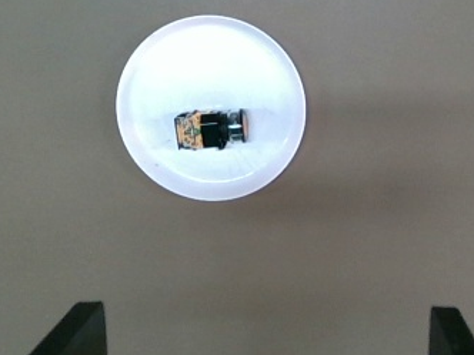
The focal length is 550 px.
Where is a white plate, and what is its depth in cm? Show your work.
Location: (209, 60)
Opposite edges: (116, 108), (304, 108)
Size in the image = 304 - 116 = 188 px
Real size ≈ 18.5 cm
Depth = focal length * real size / size in the image = 550 * 18.5 / 188 = 54.1 cm
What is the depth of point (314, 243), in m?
0.59
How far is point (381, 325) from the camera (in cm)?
60.6
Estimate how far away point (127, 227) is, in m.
0.58
